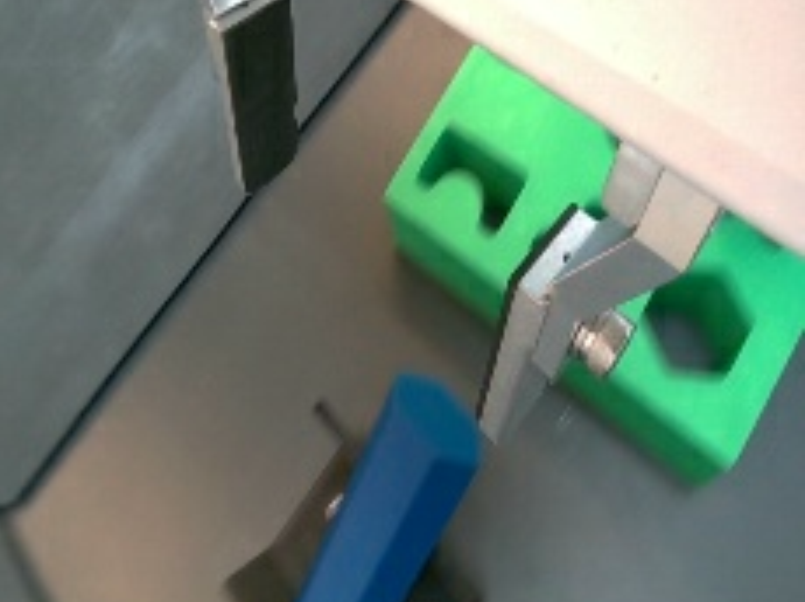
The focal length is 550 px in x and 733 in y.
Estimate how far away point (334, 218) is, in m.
0.421
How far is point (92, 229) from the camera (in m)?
0.408
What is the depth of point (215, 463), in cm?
39.7
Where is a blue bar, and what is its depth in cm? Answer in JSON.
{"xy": [425, 449], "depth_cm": 23.3}
